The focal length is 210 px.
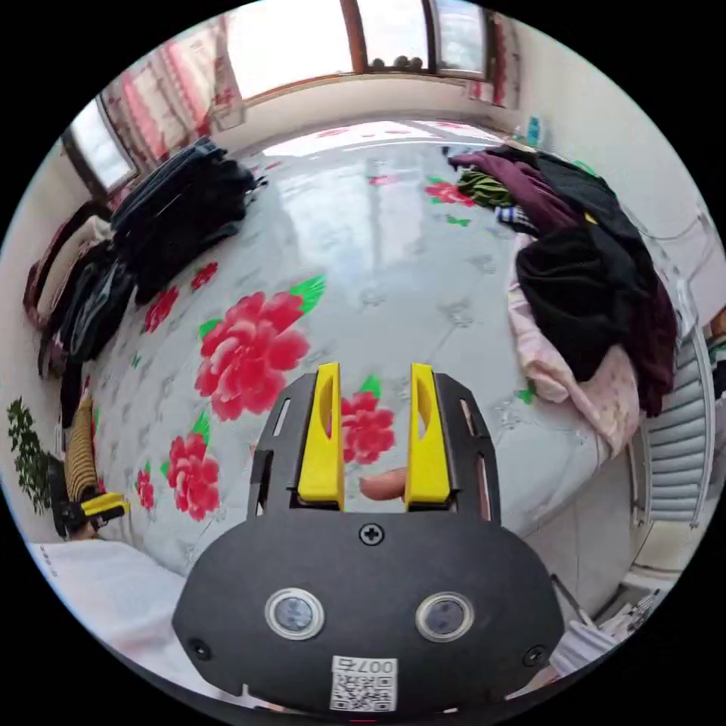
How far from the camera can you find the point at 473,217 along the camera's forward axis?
1.037ft

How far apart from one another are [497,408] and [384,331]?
0.525 feet

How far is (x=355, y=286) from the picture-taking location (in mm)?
281

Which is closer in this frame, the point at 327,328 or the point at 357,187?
the point at 327,328

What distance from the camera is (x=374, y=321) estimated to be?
258 mm

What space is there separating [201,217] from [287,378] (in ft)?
1.50

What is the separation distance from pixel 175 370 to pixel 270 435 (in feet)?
1.16

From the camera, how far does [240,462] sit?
0.708 feet

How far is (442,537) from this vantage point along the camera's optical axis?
0.136 ft

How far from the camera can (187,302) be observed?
337mm

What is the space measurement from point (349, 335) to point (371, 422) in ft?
0.35

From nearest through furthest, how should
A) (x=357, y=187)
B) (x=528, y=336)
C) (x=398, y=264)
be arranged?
(x=528, y=336), (x=398, y=264), (x=357, y=187)

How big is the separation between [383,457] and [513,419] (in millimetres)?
152

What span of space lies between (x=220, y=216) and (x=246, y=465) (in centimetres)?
52.4

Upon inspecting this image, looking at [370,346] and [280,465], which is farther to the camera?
[370,346]

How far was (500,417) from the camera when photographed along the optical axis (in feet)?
0.66

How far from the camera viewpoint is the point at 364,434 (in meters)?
0.21

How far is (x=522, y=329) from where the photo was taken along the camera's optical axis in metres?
0.21

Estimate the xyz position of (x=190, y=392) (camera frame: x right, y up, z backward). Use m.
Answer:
(-0.268, -0.035, -0.260)

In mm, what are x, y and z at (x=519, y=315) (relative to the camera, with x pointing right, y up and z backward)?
(198, 68, -221)

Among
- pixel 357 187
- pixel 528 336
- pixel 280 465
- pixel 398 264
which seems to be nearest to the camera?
pixel 280 465

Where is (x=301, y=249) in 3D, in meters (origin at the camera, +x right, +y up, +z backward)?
(-0.109, 0.207, -0.325)

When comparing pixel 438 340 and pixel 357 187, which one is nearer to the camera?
pixel 438 340
